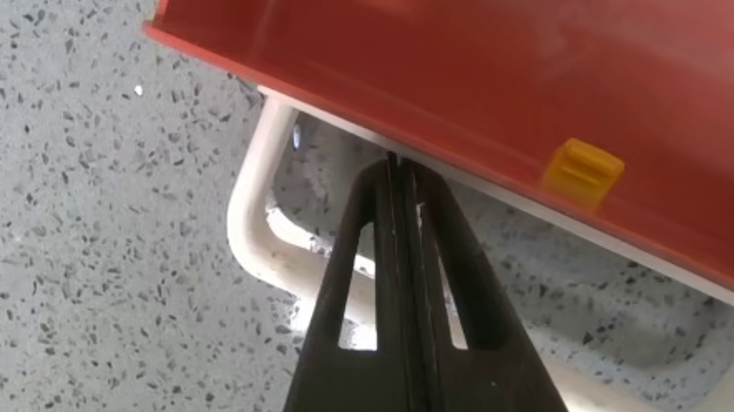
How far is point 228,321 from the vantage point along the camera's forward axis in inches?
7.43

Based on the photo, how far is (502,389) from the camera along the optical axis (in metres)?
0.07

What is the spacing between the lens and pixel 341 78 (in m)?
0.16

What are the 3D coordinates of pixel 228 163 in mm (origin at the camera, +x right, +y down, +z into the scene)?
(-46, -14, 177)

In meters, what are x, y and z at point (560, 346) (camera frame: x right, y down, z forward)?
(0.065, 0.047, 0.181)

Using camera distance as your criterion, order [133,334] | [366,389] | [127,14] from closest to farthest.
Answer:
[366,389]
[127,14]
[133,334]

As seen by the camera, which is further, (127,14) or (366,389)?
(127,14)

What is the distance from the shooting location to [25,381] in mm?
199

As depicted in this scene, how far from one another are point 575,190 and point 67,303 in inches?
6.88

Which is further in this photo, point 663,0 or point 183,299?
point 183,299

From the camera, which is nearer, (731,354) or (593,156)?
(593,156)

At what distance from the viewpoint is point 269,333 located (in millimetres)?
188

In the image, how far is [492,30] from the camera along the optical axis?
156 mm

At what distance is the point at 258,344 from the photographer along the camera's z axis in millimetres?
190

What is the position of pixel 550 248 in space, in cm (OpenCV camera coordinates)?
(5.9, 1.4, 17.5)

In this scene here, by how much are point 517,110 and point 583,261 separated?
2.17 inches

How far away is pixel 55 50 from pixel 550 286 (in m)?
0.18

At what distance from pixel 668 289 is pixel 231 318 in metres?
0.15

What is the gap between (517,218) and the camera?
6.84 inches

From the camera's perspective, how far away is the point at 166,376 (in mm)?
195

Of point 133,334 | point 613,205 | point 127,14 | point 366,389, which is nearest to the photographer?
point 366,389

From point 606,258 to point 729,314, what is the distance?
44 millimetres

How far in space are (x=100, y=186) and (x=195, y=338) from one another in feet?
0.20
